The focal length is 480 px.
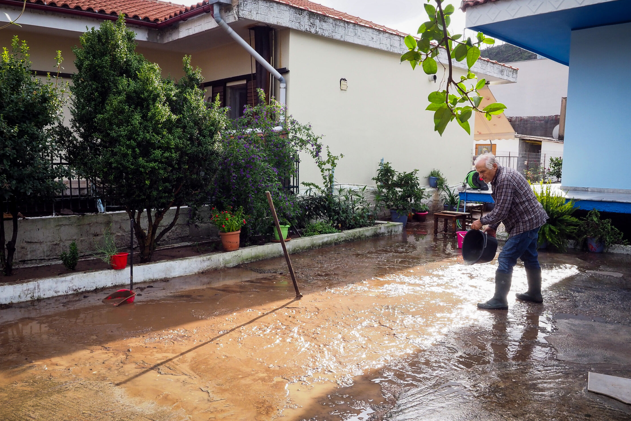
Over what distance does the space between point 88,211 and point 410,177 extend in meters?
7.79

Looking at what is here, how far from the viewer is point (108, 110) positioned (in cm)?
646

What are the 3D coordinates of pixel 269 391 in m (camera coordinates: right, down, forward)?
(-0.36, 1.41, 3.73)

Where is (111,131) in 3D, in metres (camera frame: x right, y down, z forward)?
(-2.77, -1.07, 6.44)

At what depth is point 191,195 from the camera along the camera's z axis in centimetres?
757

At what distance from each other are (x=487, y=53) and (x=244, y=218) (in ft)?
115

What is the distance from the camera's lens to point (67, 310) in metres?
5.59

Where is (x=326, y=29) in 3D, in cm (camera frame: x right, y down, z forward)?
(23, -401, 1069)

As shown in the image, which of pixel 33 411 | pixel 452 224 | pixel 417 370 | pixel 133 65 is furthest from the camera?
pixel 452 224

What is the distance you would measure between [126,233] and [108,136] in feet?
6.86

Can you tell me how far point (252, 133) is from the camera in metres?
8.70

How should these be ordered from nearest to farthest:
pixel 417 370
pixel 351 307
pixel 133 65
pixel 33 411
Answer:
pixel 33 411, pixel 417 370, pixel 351 307, pixel 133 65

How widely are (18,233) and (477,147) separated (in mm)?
23971

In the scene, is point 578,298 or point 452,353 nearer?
point 452,353

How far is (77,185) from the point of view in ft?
29.5

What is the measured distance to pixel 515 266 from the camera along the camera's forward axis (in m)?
8.12

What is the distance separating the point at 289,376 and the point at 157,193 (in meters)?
3.84

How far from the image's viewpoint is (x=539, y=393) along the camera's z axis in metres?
3.77

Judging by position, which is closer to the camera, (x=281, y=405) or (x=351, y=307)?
(x=281, y=405)

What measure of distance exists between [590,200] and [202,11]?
834 centimetres

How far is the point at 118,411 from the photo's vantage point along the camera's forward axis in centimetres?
336

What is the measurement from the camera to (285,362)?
13.9ft

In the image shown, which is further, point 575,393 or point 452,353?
point 452,353
